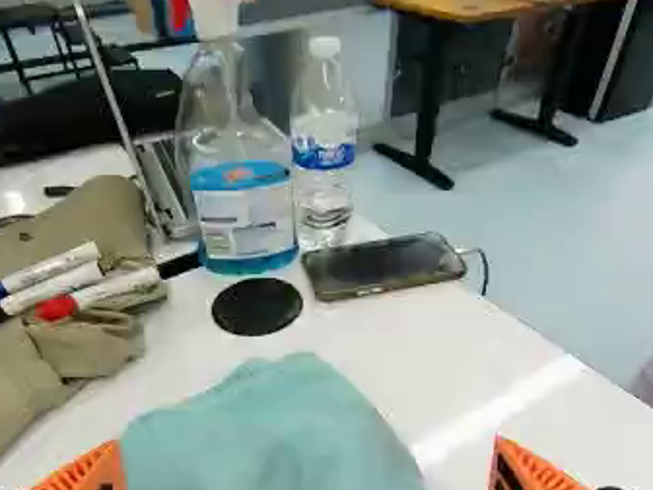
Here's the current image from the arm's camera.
Prompt: If I'm looking through this camera, how far away is pixel (321, 302) in cm? No need to be exact.
Response: 46 cm

Prompt: Which one is more in the foreground, pixel (269, 296) or pixel (391, 428)?
Response: Pixel (391, 428)

Prompt: What's the depth of pixel (109, 339) in this frame in cm? No need to be exact.
Response: 37 cm

Prompt: Could you check which is nearer to the camera, pixel (90, 397) or pixel (504, 319)?
Response: Pixel (90, 397)

Prompt: I want to know how far pixel (624, 306) is from pixel (321, 302). Use cm. No need to be exact.
Response: 164 cm

